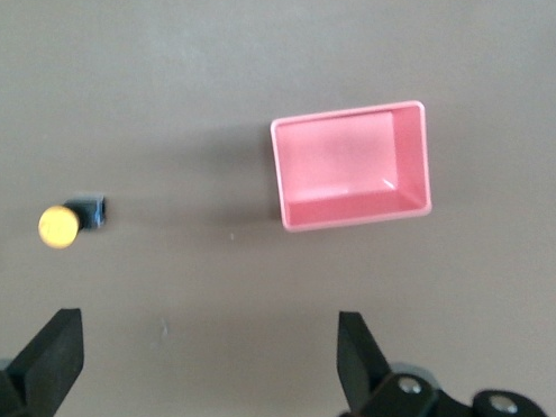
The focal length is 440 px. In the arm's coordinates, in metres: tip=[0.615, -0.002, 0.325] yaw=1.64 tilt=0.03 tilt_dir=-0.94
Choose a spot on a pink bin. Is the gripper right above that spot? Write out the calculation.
Pink bin: at (351, 168)
Spot straight below the gripper: (238, 178)
Offset right in the image ~ 0.126 m
Offset up in the image ~ 0.010 m
Image right, in the arm's axes = (cos(yaw), sin(yaw)) = (cos(1.64), sin(1.64)) = (-0.069, 0.998)
Image up, in the arm's axes = (-sin(yaw), cos(yaw)) = (-0.998, -0.069)
Move = offset right * image right + offset up * image up = 0.126 * (-0.069, 0.998) + 0.010 * (-0.998, -0.069) = (-0.019, 0.125) m
Target = tip + move = (0.615, -0.002) + (-0.019, 0.125) = (0.596, 0.123) m
Length of the move = sqrt((-0.019)**2 + 0.125**2) = 0.126 m
Lined up (within 0.02 m)? 0.126 >= 0.02, so no
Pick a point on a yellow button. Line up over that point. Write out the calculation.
Yellow button: at (58, 224)
Spot straight below the gripper: (238, 178)
Offset right in the image ~ -0.170 m
Offset up in the image ~ -0.028 m
Image right, in the arm's axes = (cos(yaw), sin(yaw)) = (cos(1.64), sin(1.64)) = (-0.069, 0.998)
Image up, in the arm's axes = (-sin(yaw), cos(yaw)) = (-0.998, -0.069)
Move = offset right * image right + offset up * image up = -0.170 * (-0.069, 0.998) + (-0.028) * (-0.998, -0.069) = (0.040, -0.168) m
Target = tip + move = (0.615, -0.002) + (0.040, -0.168) = (0.655, -0.170) m
Length of the move = sqrt(0.040**2 + (-0.168)**2) = 0.173 m
Lined up already (within 0.02 m)? 0.173 >= 0.02, so no
